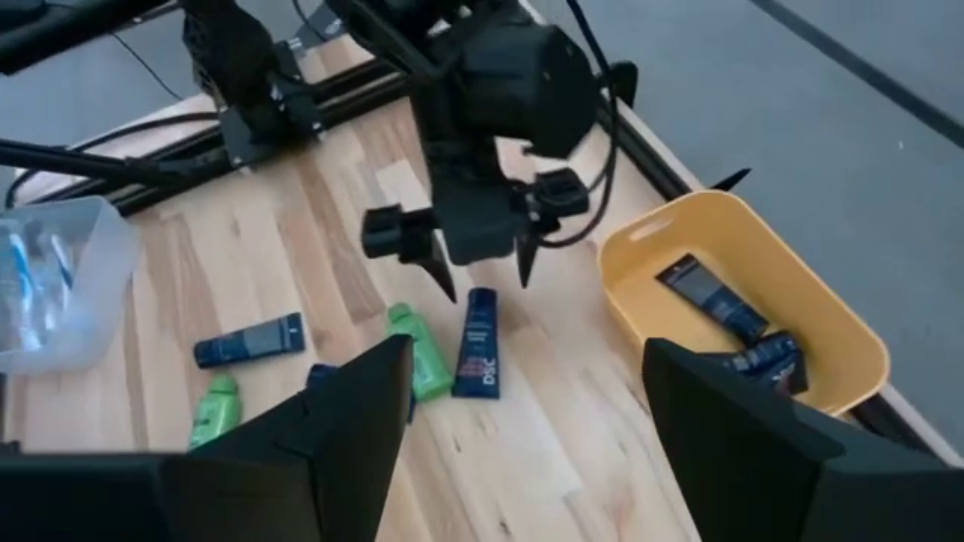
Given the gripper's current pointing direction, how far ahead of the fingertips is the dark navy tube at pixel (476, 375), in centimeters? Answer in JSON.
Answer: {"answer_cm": 29.5}
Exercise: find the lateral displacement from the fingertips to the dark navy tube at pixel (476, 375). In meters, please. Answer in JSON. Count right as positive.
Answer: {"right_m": -0.017}
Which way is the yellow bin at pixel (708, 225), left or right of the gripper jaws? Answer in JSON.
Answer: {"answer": "right"}
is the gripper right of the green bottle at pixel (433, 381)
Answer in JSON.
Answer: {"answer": true}
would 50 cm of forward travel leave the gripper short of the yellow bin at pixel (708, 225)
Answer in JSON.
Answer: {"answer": false}
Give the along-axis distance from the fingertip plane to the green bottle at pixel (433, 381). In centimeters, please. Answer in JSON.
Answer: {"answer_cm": 28.2}
